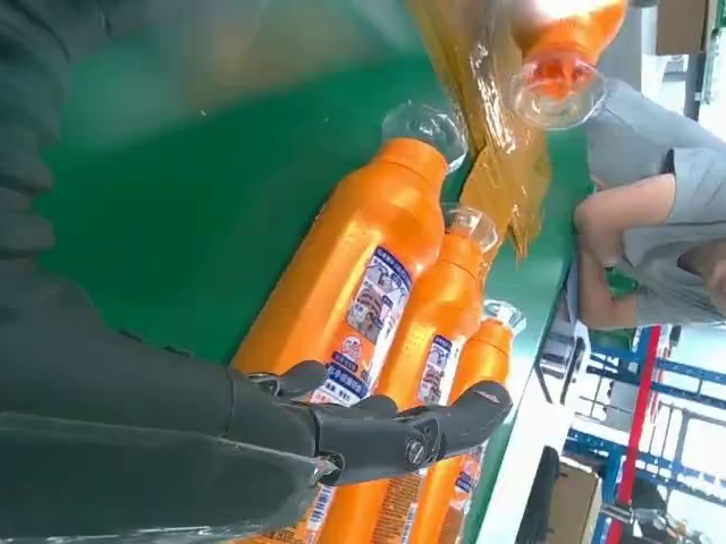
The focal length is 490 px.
The camera sees the point at (224, 232) at a depth of 27.1 centimeters.
Measured from the camera, the point at (337, 272) is 26.8 centimeters away.
The distance from the camera to the point at (283, 367) is 24.6 centimeters.
In the real scene, the point at (207, 77) and the point at (337, 272) are separated by 11.8 centimeters, point to point.
When the point at (340, 61) and the point at (322, 351) are compared by distance to the camera, the closer is the point at (322, 351).
In camera coordinates, the point at (207, 77) has a depth of 24.8 centimeters.
